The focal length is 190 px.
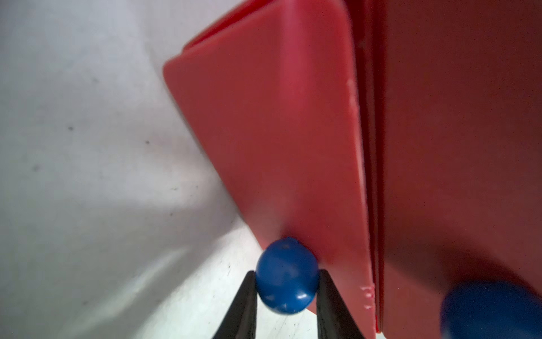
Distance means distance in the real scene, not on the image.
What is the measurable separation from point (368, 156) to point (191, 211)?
79 mm

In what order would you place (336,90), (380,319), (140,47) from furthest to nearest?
(380,319)
(140,47)
(336,90)

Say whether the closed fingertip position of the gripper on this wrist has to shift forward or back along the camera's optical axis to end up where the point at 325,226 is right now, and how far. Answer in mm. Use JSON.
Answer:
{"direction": "back", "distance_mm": 20}

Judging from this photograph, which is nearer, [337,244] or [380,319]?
[337,244]

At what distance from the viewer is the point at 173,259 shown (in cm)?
8.5

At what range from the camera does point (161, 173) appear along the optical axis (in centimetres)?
7.7

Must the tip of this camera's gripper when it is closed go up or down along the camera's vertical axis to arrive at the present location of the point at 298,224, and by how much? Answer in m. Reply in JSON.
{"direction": "up", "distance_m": 0.027}

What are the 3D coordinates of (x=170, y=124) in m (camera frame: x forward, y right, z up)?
(0.077, -0.044, 0.017)

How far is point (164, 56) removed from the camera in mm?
72

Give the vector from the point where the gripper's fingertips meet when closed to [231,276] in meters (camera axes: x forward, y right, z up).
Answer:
(0.020, -0.029, -0.010)

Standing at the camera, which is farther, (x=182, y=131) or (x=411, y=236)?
(x=182, y=131)

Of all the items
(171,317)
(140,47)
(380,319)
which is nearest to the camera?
(140,47)

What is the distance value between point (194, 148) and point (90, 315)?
0.212 feet

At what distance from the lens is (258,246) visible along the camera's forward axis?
134mm

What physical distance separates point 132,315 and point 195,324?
3.5 cm

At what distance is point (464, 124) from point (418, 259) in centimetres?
4.6

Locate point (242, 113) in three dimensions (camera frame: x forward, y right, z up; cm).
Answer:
(6.1, -1.2, 1.7)

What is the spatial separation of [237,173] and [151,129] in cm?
3.6

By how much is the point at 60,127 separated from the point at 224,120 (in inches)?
1.75

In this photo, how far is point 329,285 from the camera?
81mm

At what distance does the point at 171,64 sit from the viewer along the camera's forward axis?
2.51 inches

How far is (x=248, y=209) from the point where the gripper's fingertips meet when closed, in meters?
0.035

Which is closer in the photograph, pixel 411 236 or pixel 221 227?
pixel 411 236

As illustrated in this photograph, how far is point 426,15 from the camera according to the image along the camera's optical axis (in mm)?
35

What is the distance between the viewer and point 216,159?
88mm

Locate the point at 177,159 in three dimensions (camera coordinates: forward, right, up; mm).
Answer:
(81, -43, 4)

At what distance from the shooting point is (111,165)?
0.064m
